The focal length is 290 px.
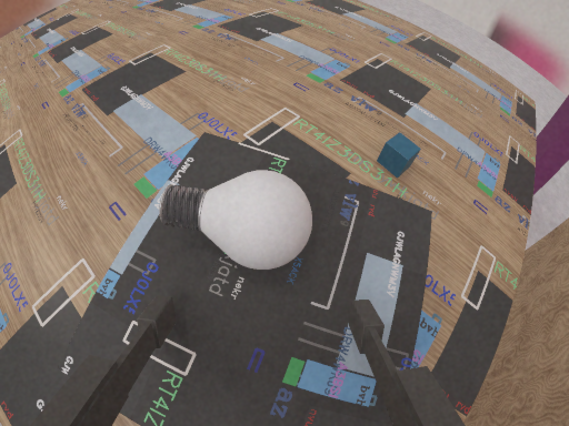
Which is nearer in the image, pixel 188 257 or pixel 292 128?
pixel 188 257

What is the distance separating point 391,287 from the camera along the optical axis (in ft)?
0.608

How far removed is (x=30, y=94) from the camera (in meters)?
0.325

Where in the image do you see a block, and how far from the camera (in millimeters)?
(398,154), 269 millimeters

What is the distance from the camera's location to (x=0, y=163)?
249 millimetres

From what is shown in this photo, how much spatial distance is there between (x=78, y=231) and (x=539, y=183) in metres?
1.518

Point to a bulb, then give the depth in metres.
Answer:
(245, 216), 0.142 metres

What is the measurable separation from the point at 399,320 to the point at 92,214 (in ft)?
0.875

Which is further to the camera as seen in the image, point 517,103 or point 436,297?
point 517,103

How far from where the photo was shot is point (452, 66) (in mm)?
483

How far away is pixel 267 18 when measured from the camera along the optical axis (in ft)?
1.605

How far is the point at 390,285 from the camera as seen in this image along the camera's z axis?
186 millimetres

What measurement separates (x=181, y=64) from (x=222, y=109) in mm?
132

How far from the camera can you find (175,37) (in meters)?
0.422

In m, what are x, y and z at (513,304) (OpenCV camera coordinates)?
(0.667, 0.266, 0.641)

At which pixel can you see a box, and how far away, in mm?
[263, 317], 168 mm

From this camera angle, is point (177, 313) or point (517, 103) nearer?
point (177, 313)

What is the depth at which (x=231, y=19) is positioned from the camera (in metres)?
0.475

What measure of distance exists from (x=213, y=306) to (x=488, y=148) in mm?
409

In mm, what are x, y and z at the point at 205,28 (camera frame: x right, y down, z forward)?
(-144, -336, 446)
